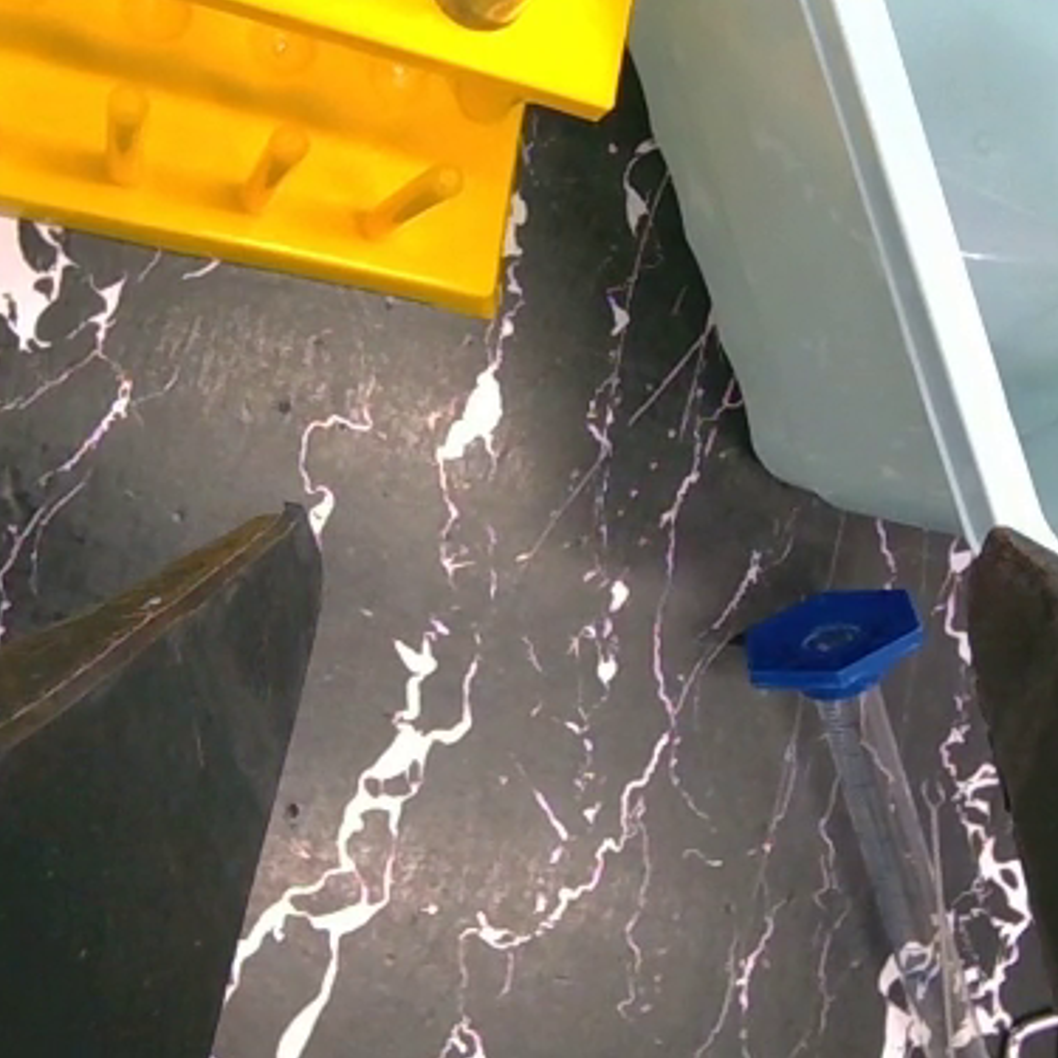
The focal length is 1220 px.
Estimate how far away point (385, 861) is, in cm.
33.6
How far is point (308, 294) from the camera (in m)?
0.332
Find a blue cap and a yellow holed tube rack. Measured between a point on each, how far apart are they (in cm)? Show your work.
Blue cap: at (828, 647), depth ≈ 35.3 cm
Yellow holed tube rack: at (221, 125), depth ≈ 31.2 cm
Gap across the image ≈ 21.5 cm
Depth gap = 35.3 - 31.2 = 4.1 cm
Total distance = sqrt(gap across the image^2 + depth gap^2) = sqrt(21.5^2 + 4.1^2) = 21.9 cm
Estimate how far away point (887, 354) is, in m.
0.270
